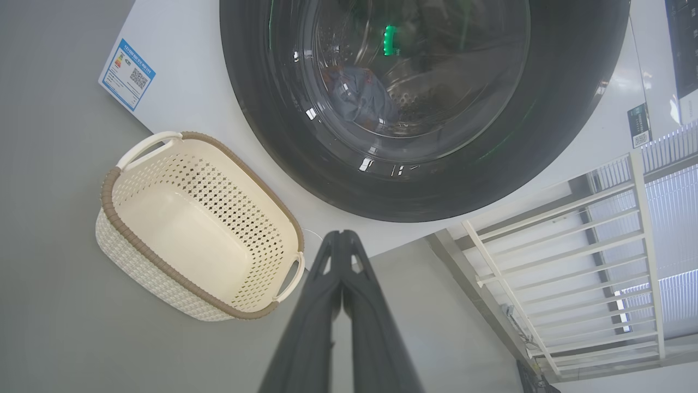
The camera defines the axes x right, y down, z forward. What's the position of the blue label sticker relative to it in inches? (-14.8, -7.9, 17.2)
